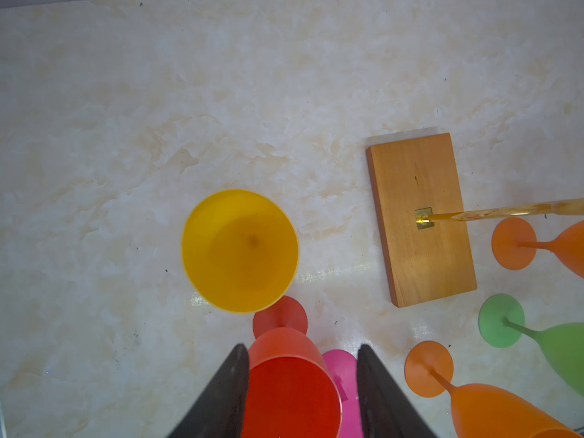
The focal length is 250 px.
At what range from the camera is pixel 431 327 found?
1.155 feet

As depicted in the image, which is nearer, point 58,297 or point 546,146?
point 58,297

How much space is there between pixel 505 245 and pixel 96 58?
2.077 feet

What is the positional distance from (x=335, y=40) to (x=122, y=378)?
1.711 ft

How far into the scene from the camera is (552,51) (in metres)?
0.38

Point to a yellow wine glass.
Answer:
(239, 250)

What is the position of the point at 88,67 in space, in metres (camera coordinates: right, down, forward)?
(-0.269, -0.188, 0.336)

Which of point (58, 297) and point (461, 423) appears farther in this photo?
point (58, 297)

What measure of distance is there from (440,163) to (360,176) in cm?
11.2

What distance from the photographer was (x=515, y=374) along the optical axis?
0.36m

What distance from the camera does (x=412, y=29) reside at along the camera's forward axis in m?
0.36

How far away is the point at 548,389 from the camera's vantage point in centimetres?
36.0

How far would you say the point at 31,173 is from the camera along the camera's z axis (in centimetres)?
32.7

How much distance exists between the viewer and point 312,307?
342 mm

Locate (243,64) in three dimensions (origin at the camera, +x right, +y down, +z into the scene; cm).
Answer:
(-6.7, -20.3, 34.7)

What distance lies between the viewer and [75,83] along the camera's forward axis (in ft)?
1.10

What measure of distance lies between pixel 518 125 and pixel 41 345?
28.77 inches

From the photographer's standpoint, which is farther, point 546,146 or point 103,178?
point 546,146
